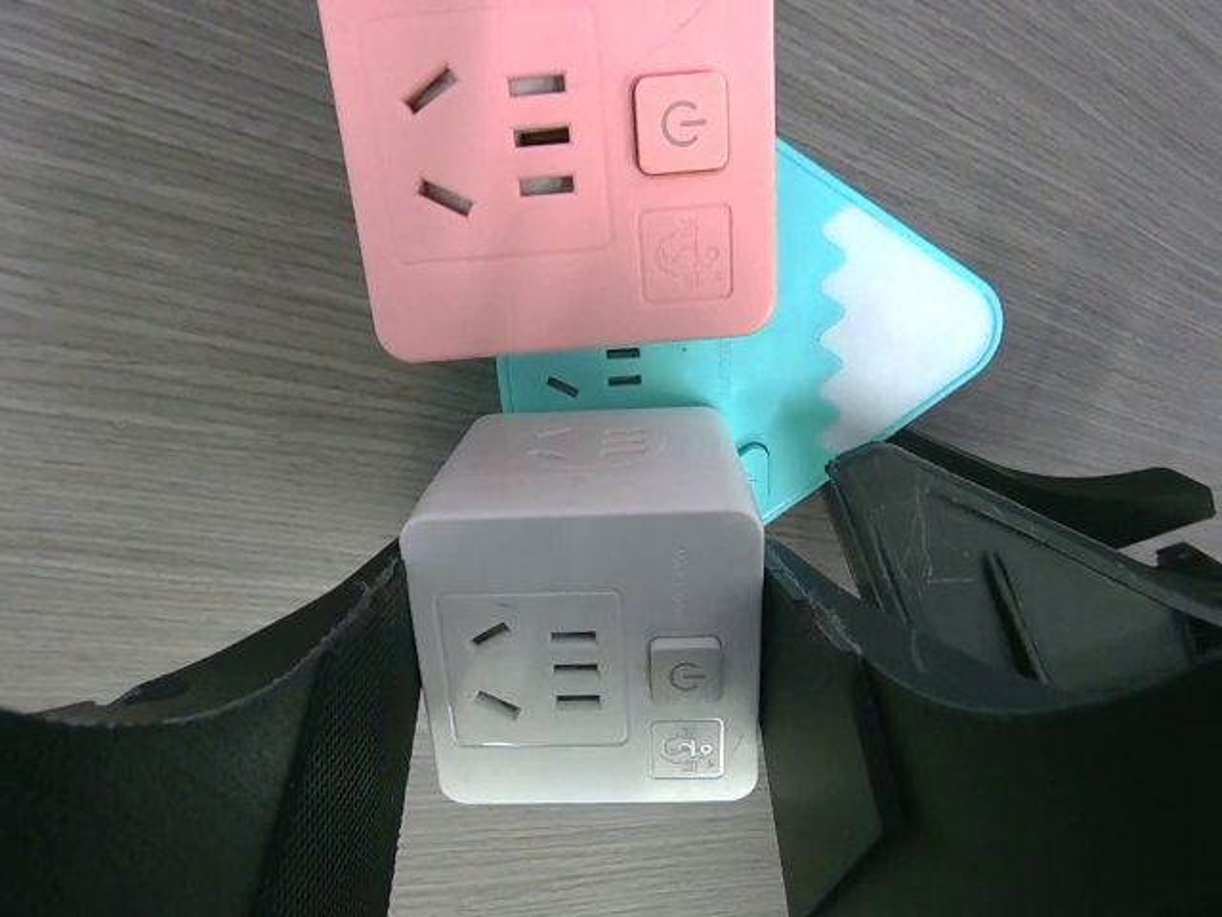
To grasp the plug at (583, 549), what opening width is needed? Round it.
Around 6 cm across.
